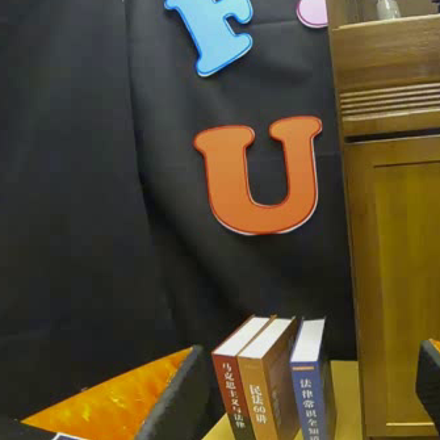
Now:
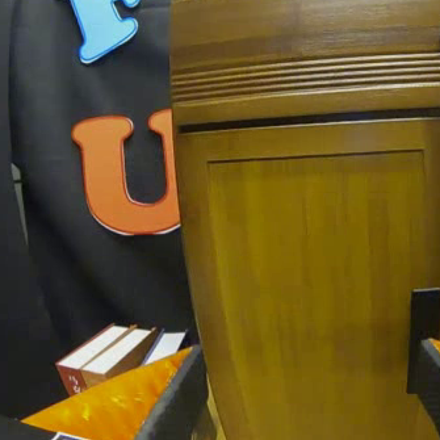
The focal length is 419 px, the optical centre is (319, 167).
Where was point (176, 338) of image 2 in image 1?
[316, 324]
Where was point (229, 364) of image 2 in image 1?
[380, 343]
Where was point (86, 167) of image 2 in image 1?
[209, 173]
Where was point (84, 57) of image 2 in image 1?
[201, 70]
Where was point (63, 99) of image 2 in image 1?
[183, 110]
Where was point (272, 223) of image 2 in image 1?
[428, 217]
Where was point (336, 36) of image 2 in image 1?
out of view
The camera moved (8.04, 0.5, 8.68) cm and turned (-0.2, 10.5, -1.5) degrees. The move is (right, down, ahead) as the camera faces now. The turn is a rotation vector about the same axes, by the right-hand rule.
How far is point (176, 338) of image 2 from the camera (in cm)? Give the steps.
In image 1: (316, 324)
Lens distortion: too large to triangulate
Depth by eye ~ 53.2 cm
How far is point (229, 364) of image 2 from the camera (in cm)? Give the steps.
In image 1: (380, 343)
Lens distortion: too large to triangulate
Depth by eye ~ 40.8 cm
